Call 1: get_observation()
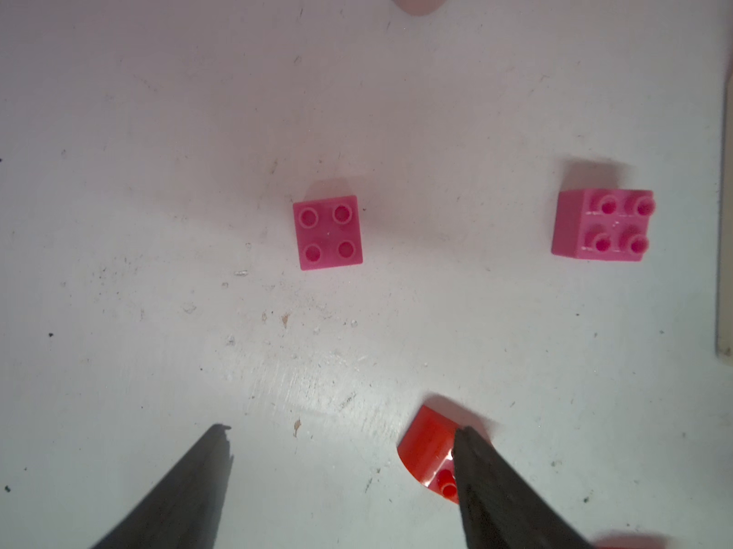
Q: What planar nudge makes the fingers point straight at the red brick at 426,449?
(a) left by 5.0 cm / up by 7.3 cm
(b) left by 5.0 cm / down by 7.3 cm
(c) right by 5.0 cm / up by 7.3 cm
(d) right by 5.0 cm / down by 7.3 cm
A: d
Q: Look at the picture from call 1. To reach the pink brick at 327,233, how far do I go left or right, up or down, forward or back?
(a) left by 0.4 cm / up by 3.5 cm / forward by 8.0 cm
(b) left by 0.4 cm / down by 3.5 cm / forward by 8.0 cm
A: a
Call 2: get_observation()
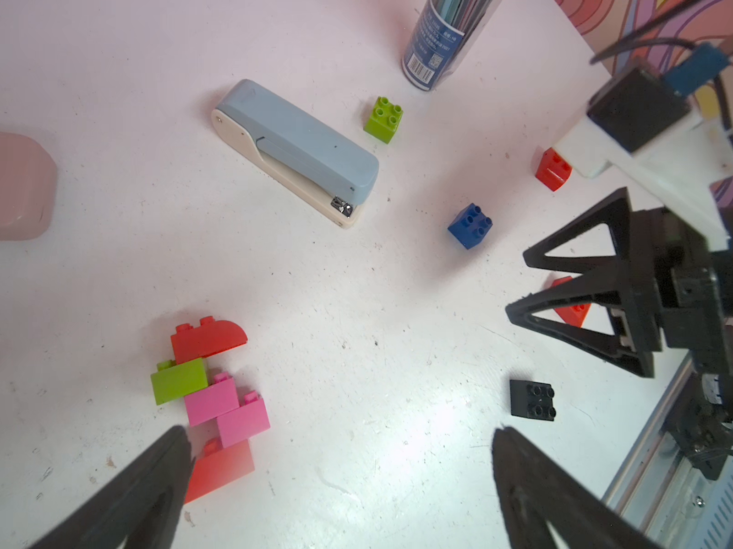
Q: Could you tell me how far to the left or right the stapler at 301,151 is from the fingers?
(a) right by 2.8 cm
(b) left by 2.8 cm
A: b
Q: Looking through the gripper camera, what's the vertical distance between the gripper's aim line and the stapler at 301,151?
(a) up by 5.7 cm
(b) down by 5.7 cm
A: a
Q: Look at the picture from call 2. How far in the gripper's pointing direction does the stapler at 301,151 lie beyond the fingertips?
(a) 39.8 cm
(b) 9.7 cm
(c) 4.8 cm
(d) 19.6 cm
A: d
